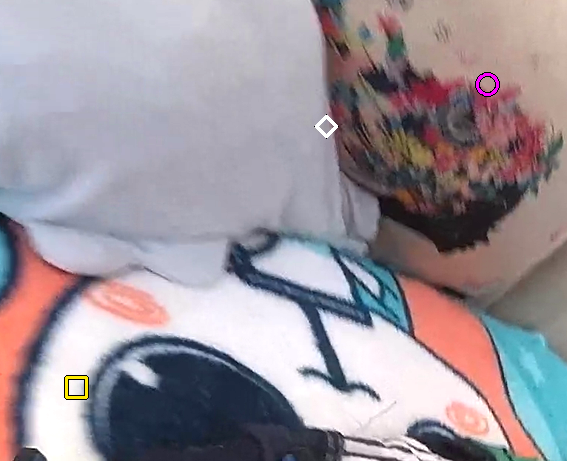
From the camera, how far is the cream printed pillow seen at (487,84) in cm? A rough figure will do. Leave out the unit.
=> 23
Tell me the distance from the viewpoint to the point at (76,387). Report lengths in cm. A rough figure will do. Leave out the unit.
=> 14
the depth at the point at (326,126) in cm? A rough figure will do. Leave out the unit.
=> 26
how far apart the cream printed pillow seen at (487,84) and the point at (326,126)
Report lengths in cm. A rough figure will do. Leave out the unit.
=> 10
